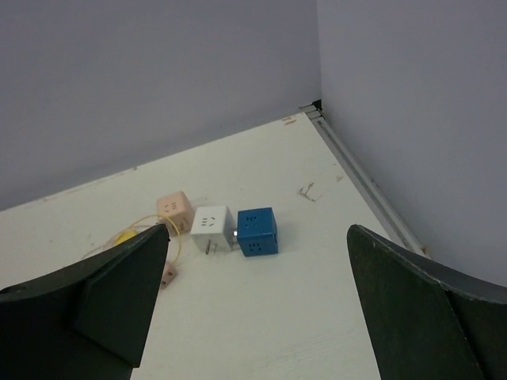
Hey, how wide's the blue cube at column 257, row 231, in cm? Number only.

6.3

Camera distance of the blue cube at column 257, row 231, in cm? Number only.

49.8

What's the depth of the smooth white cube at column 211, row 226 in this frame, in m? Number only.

0.522

